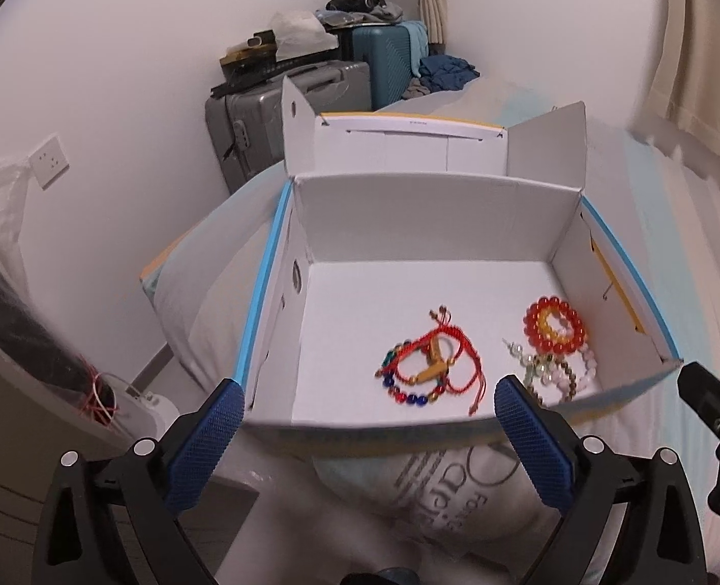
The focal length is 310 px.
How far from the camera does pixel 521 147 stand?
0.442 meters

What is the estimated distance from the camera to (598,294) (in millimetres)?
278

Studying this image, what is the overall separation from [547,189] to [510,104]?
813 mm

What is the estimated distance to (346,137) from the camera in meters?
0.490

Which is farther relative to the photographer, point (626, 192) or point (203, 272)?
point (626, 192)

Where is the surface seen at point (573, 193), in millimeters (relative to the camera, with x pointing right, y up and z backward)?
(252, 120, -295)

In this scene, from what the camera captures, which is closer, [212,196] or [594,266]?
[594,266]

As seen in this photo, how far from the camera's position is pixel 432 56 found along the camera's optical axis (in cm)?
93.2

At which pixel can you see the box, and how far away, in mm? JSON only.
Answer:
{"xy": [436, 217], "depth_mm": 336}

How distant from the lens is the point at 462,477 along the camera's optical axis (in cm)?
24.1

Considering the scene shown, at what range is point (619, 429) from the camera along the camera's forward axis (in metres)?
0.227

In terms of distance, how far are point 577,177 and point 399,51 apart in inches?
34.37

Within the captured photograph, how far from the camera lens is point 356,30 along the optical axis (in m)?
0.737

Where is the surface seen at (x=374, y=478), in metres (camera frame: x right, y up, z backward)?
(0.013, -0.179, -0.264)

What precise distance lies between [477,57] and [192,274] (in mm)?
1319

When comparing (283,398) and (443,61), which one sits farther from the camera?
(443,61)

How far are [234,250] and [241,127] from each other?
421mm

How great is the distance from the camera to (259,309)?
0.668ft
